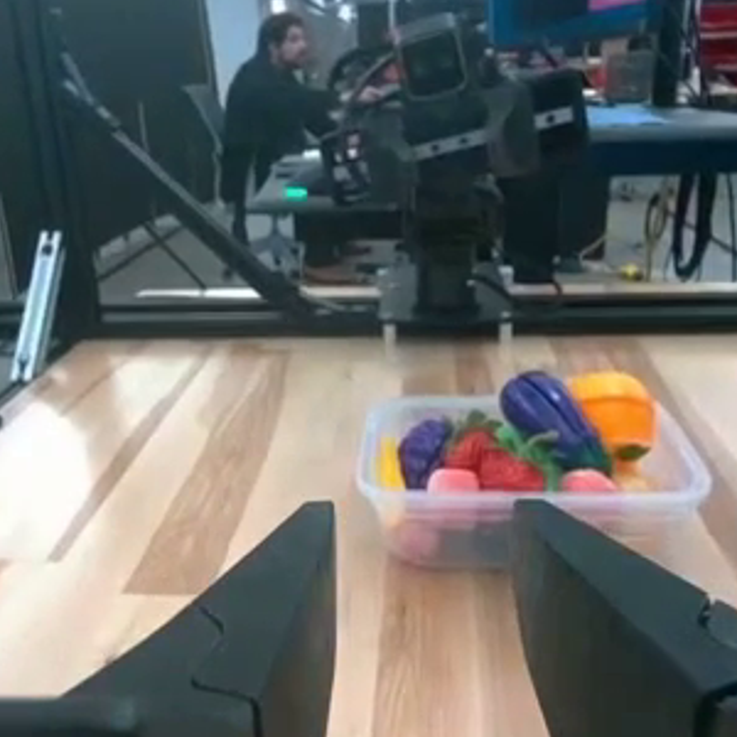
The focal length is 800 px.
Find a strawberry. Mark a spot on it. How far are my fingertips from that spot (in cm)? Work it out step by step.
Where the fingertips would meet: pixel (428, 528), depth ≈ 10.9 cm
Strawberry: pixel (507, 475), depth ≈ 39.3 cm
Ahead = object depth − fingertip depth = 39.3 − 10.9 = 28.4 cm
Right of the fingertips ≈ 6.6 cm
Down from the fingertips ≈ 2.2 cm
Straight-line distance = √(ahead² + right² + down²) = √(28.4² + 6.6² + 2.2²) = 29.2 cm
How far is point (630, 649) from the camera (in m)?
0.07
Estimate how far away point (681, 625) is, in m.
0.07
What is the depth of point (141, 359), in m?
0.73
